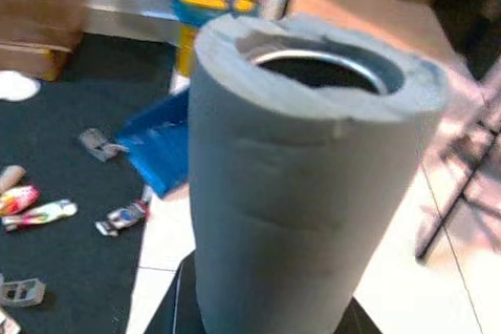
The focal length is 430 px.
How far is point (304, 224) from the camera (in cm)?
5.5
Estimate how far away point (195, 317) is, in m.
0.068
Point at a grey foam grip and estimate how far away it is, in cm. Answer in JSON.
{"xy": [303, 168], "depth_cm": 5.0}
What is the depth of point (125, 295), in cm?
93.1
